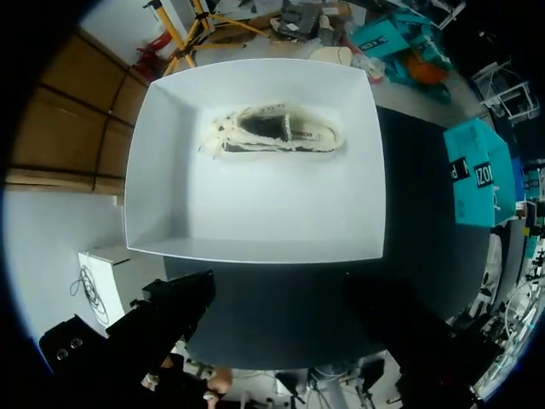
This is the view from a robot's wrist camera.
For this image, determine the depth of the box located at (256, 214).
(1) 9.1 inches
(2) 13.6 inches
2
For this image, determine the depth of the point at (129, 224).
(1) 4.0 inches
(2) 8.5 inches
2
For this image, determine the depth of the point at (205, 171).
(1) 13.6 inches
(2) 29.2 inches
1
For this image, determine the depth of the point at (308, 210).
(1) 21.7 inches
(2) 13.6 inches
2
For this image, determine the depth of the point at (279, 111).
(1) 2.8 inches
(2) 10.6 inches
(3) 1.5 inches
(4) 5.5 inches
2
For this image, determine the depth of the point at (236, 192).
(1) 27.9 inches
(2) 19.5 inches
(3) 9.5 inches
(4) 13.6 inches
4
